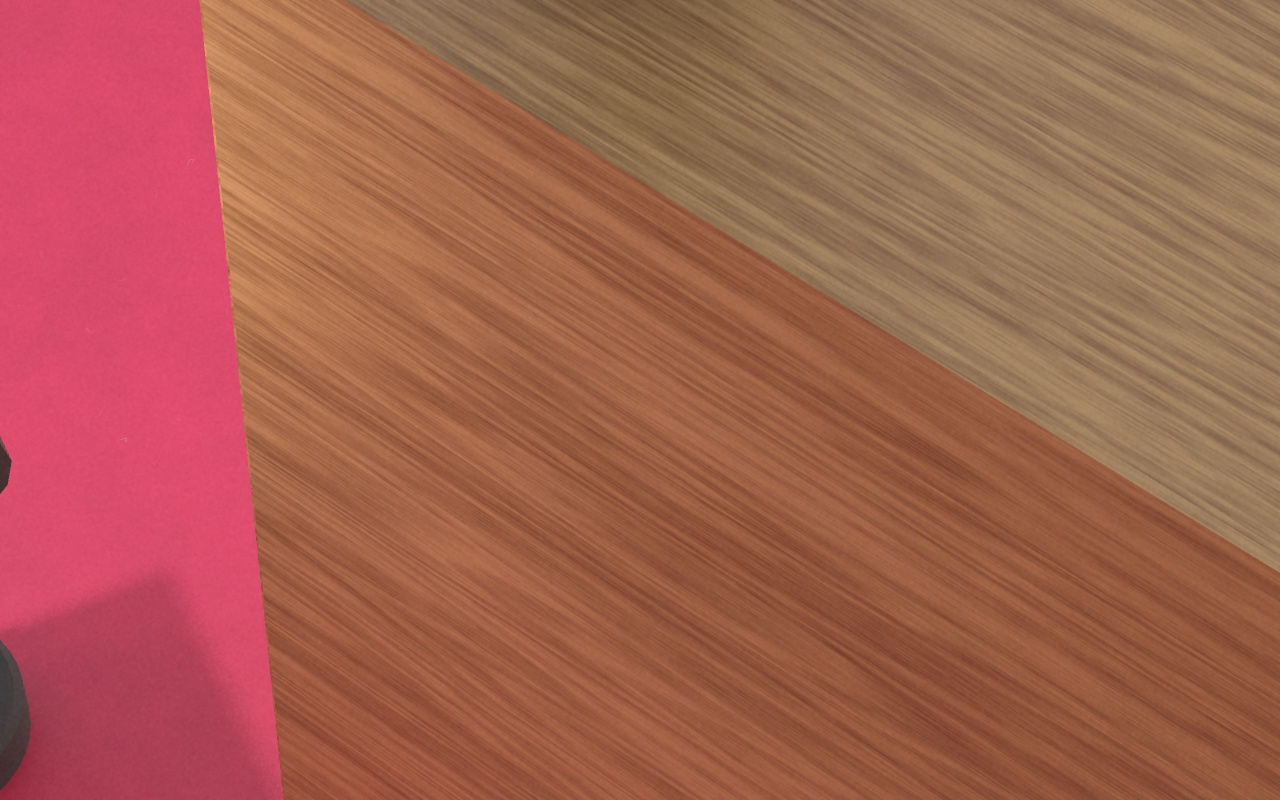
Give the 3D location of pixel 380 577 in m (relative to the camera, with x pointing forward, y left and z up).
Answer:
(1.207, 0.095, -0.065)

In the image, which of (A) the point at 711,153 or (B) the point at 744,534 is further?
(B) the point at 744,534

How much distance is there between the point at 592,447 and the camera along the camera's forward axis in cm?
103.5

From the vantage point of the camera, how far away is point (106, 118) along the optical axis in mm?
1692

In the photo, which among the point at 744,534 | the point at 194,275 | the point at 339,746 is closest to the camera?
the point at 744,534

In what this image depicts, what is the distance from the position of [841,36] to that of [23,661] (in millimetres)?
705

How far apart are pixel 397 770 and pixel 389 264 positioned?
35.1 centimetres

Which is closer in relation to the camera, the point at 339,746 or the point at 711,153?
the point at 711,153

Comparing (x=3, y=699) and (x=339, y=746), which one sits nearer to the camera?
(x=339, y=746)

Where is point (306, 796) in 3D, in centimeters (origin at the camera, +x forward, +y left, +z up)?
(141.6, 14.3, -17.0)

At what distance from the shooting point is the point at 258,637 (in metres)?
1.529

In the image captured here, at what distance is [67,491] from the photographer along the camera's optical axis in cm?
156.8

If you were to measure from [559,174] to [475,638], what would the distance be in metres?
0.300

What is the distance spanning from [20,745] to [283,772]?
0.455 ft

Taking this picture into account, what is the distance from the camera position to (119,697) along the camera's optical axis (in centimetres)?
150.9

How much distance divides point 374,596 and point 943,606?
0.316m

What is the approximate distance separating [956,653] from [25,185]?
815 mm

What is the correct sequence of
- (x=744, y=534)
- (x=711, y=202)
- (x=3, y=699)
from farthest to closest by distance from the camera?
(x=3, y=699), (x=744, y=534), (x=711, y=202)

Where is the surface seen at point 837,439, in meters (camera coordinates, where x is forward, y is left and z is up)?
(0.940, -0.056, -0.011)

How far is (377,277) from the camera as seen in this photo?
1.046 meters

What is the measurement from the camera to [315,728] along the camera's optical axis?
1.354m

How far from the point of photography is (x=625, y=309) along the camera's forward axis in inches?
37.92

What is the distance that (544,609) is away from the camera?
3.736ft
